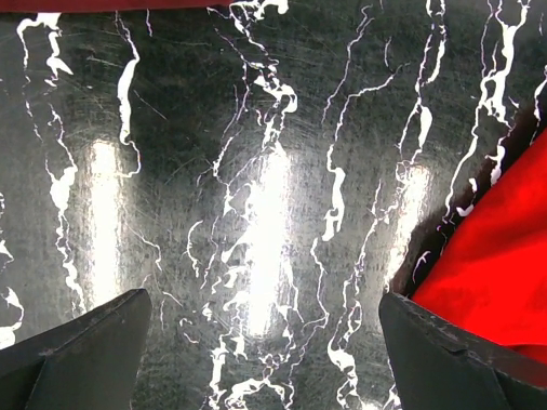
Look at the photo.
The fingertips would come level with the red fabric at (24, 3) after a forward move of 14cm.
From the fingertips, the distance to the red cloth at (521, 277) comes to 22cm.
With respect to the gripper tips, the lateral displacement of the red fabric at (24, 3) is 12cm left.
